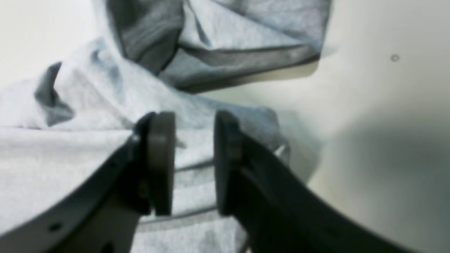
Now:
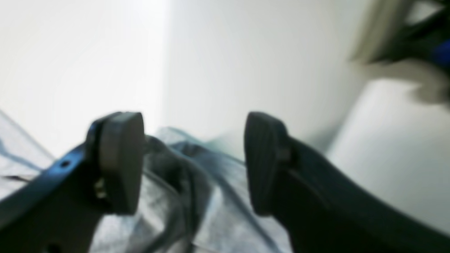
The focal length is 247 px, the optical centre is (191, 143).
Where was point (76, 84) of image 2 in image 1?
out of view
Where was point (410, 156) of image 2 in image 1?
out of view
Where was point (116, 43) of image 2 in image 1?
out of view
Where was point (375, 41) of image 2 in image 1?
out of view
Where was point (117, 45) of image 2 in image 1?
out of view
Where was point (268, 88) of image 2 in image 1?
out of view
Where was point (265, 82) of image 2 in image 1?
out of view
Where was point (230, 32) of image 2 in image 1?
out of view
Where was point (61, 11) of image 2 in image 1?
out of view
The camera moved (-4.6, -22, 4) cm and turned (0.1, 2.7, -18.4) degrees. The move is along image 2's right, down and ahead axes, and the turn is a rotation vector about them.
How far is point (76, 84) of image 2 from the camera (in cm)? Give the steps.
Match in image 1: out of view, so can't triangulate
Depth: about 31.3 cm
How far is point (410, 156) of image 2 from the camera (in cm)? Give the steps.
Match in image 1: out of view, so can't triangulate
Depth: about 19.2 cm
